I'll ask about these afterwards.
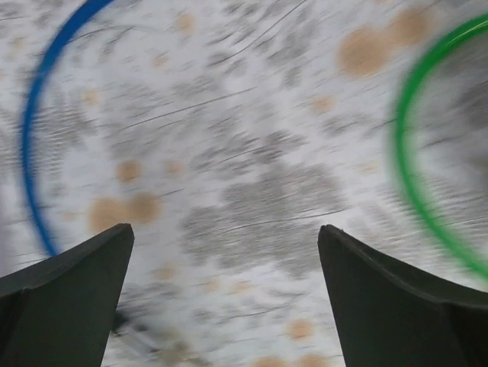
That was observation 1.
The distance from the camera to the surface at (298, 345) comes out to 30.7 cm.
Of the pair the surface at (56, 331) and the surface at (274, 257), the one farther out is the surface at (274, 257).
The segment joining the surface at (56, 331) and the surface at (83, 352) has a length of 2.0 cm.
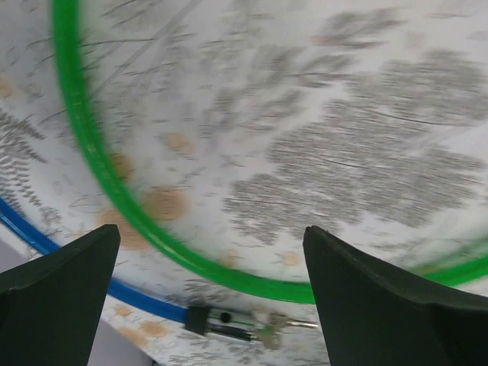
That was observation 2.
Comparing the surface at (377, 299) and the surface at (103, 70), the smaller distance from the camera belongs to the surface at (377, 299).
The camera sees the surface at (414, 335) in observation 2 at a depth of 6.9 cm.
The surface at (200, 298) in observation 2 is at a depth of 28.0 cm.
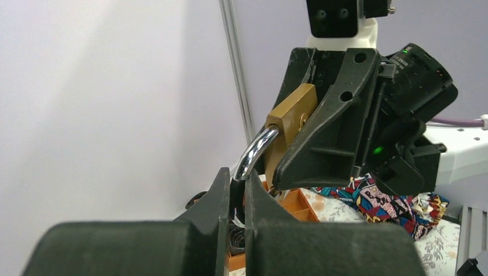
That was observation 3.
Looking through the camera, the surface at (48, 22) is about 51.1 cm away.
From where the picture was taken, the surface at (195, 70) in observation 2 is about 16.4 cm away.
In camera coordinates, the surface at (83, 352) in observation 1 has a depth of 9.7 cm.
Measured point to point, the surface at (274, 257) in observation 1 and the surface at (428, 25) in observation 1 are 23.0 cm apart.
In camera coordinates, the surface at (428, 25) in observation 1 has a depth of 26.6 cm.
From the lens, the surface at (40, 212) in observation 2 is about 23.7 cm away.
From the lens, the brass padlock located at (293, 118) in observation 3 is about 16.1 cm away.
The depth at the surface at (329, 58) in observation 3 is 19.6 cm.
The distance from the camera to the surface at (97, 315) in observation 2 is 11.6 cm.
